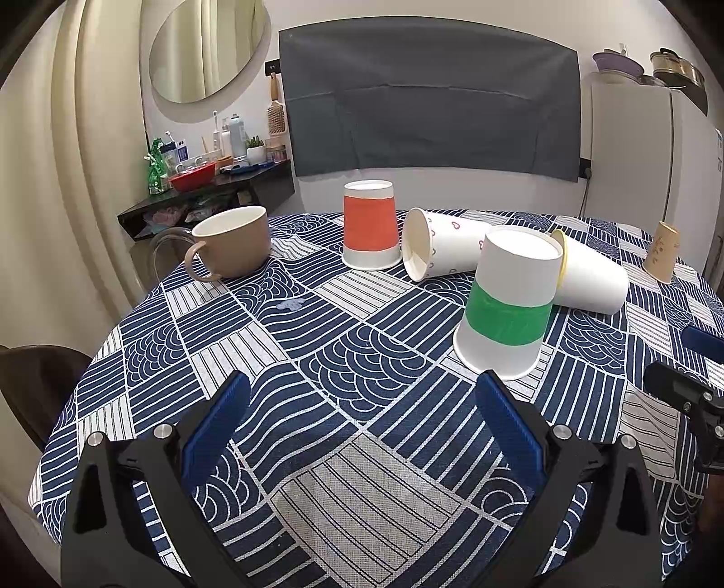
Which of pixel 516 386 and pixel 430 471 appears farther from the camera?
pixel 516 386

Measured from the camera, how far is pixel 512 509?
0.319ft

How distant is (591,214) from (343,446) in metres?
1.320

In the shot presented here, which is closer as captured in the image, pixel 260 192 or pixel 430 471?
pixel 430 471

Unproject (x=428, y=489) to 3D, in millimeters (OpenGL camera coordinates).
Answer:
(36, -102, -118)

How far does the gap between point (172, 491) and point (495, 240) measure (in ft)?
0.601

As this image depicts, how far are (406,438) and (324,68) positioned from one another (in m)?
1.050

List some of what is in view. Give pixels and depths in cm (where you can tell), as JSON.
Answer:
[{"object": "tan ceramic mug", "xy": [233, 242], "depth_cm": 28.3}, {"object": "green band", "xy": [508, 303]}, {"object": "orange-banded cup", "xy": [369, 225], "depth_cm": 29.0}]

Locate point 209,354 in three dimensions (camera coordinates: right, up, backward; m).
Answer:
(-0.131, -0.051, -0.211)

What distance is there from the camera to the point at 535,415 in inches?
2.79

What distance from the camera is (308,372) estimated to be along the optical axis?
0.638 ft

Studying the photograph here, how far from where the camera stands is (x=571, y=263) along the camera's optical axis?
191mm

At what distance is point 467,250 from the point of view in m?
0.257

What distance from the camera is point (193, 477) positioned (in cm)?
5.7

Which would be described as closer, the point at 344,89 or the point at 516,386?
the point at 516,386

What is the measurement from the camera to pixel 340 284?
29.1 centimetres

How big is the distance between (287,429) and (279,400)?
24 millimetres

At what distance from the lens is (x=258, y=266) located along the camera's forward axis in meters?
0.326
